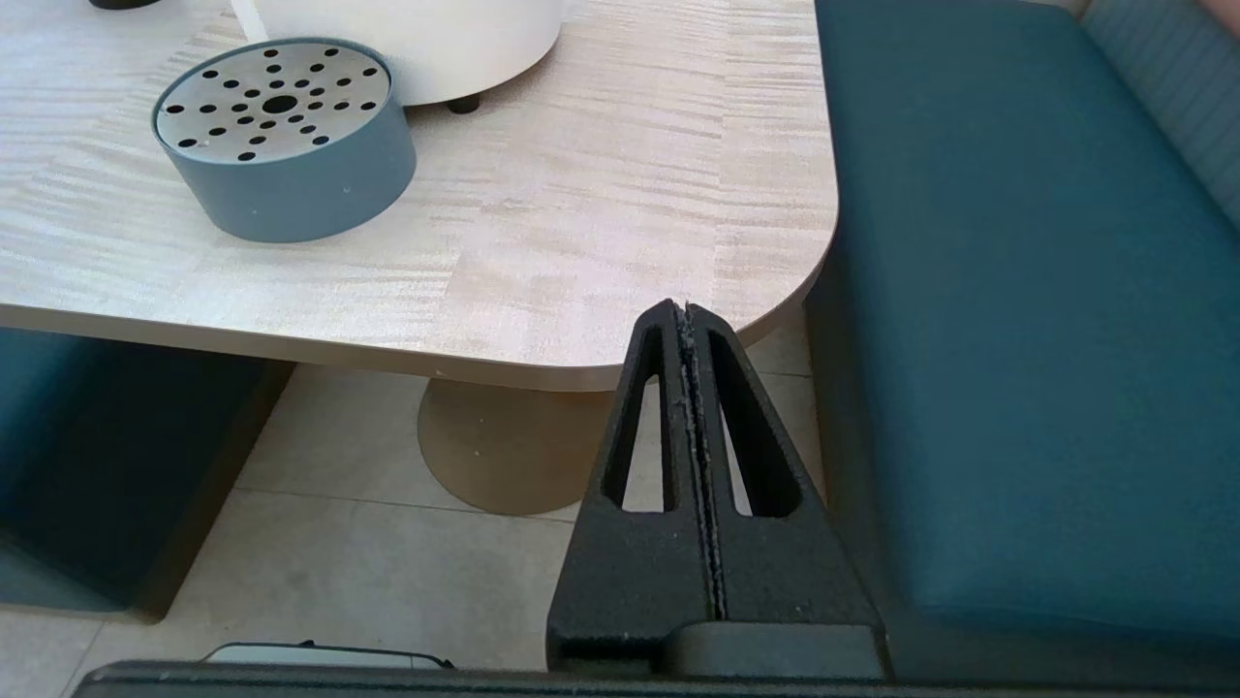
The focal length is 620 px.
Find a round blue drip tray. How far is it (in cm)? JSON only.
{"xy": [283, 137], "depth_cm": 30.7}
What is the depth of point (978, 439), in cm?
61.5
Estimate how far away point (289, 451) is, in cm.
105.7
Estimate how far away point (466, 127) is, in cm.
39.3
